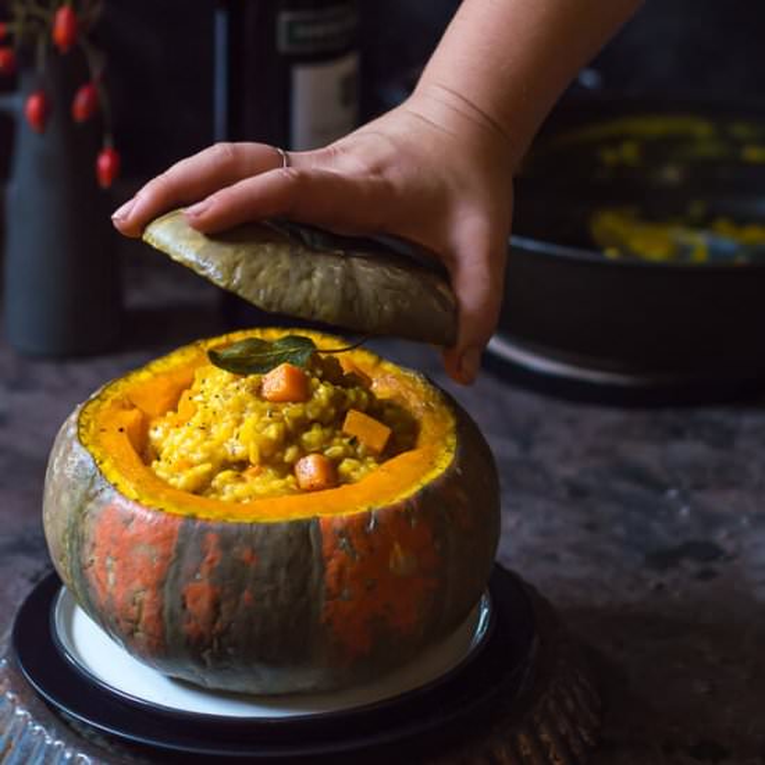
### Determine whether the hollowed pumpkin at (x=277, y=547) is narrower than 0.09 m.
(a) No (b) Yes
(a) No

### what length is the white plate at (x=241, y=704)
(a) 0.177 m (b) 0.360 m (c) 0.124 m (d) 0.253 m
(a) 0.177 m

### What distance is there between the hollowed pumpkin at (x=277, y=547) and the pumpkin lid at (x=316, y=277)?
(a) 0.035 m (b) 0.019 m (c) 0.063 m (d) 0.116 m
(d) 0.116 m

